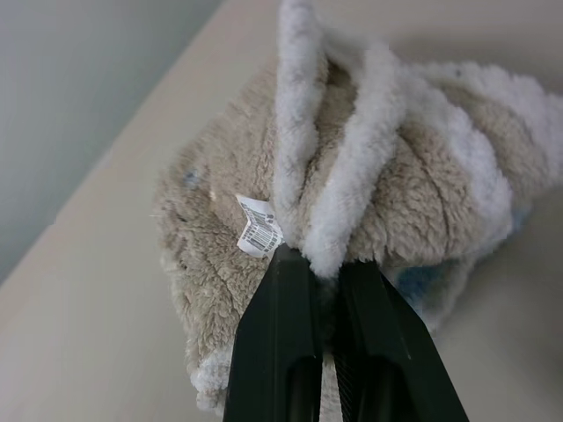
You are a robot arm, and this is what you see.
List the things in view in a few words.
Fuzzy tan cloth with white edging and a label, dark gripper fingers, pale surface
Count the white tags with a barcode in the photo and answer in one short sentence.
There is one white tag with a barcode.
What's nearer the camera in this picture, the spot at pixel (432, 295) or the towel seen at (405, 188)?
the towel seen at (405, 188)
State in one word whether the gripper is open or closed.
Closed
